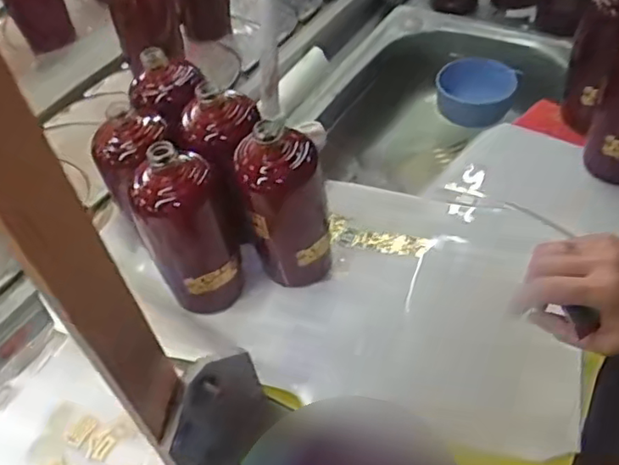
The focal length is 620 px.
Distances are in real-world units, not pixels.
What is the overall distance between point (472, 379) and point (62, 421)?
389mm

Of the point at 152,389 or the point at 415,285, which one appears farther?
the point at 415,285

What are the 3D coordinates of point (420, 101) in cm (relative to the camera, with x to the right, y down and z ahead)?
(18.9, -22.4, 106.0)

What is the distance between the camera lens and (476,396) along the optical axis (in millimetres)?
591

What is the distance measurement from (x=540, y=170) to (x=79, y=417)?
1.880 ft

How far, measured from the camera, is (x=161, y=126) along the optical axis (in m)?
0.618

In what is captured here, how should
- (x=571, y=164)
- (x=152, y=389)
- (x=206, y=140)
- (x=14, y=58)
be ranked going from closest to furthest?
(x=152, y=389) → (x=206, y=140) → (x=571, y=164) → (x=14, y=58)

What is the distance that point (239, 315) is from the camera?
2.099 feet

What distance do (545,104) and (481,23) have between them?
23.7cm

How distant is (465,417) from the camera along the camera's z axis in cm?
58.6

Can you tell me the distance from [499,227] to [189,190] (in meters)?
0.353

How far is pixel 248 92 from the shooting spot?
0.931m

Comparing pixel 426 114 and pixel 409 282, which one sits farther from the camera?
pixel 426 114

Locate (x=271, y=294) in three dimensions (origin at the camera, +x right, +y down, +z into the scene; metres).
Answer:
(-0.040, 0.065, 0.650)

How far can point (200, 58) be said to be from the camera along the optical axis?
975 mm

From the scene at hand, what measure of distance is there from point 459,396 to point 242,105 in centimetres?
35.4

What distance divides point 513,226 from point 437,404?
0.225 m

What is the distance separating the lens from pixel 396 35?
3.407 ft

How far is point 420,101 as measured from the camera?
106.0 cm

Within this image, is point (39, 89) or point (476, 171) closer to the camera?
point (476, 171)

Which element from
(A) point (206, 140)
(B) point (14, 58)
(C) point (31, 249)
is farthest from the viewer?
(B) point (14, 58)

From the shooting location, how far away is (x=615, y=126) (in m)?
0.681

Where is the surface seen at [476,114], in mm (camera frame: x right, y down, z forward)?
(248, -176, 922)
